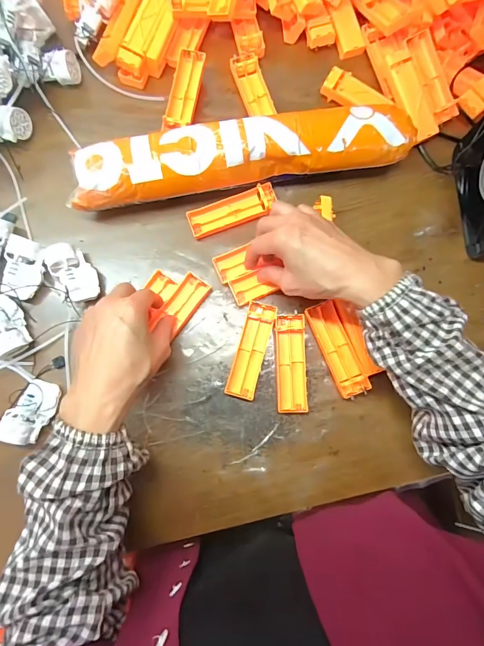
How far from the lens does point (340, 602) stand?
0.733 ft

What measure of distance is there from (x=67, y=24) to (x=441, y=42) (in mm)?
485

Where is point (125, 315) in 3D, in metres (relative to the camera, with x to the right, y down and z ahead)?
(-0.104, -0.007, 0.309)

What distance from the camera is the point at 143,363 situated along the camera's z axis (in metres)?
0.309

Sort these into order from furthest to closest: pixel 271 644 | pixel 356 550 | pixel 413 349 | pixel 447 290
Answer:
pixel 447 290 → pixel 413 349 → pixel 356 550 → pixel 271 644

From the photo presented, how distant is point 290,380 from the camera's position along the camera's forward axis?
401mm

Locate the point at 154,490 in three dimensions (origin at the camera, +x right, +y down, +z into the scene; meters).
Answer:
(-0.099, 0.190, 0.396)

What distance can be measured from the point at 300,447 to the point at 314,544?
0.117 m

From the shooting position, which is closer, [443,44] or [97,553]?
[97,553]

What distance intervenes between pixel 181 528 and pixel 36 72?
561mm

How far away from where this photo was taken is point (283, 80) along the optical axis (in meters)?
0.466

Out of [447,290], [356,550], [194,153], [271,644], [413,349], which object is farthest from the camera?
[447,290]

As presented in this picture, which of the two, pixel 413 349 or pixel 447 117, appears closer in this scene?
pixel 413 349

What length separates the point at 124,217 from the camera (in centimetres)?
43.6

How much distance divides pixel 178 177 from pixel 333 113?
186mm

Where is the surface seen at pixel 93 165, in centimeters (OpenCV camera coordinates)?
(-15.9, -16.9, 37.0)

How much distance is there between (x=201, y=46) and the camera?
18.12 inches

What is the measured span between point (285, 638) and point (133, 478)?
240mm

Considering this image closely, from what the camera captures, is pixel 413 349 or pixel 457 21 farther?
pixel 457 21

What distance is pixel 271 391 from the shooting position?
1.336 ft

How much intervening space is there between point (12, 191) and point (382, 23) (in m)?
0.508

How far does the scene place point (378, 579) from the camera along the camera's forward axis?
0.231 meters

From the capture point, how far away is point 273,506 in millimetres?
385
